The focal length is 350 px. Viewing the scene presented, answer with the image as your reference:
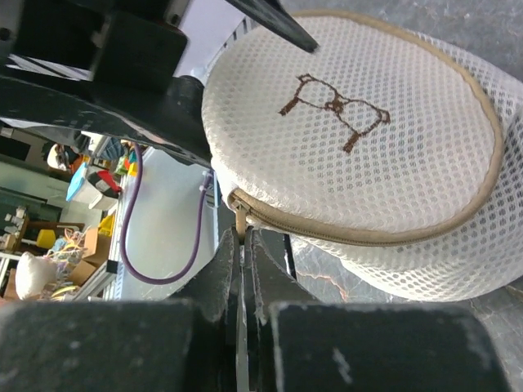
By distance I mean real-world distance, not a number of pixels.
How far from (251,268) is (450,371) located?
72mm

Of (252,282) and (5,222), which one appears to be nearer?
(252,282)

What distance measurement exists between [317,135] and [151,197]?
2.063ft

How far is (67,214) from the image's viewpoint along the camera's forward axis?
492.1 cm

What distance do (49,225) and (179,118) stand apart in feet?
17.56

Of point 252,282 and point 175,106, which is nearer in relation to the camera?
point 252,282

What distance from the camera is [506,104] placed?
7.22 inches

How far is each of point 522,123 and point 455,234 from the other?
66 mm

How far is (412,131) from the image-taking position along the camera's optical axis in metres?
0.18

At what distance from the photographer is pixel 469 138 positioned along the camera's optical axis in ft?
0.57

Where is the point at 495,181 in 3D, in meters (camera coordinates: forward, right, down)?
(0.166, 0.108, -0.007)

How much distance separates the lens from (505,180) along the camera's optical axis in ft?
0.57

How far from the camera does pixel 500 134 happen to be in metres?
0.17

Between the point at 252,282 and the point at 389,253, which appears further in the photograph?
the point at 389,253

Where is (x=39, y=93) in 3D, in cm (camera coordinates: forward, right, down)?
(15.6, -10.1, -4.7)

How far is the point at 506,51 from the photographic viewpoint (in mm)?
256

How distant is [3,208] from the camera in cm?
452.9

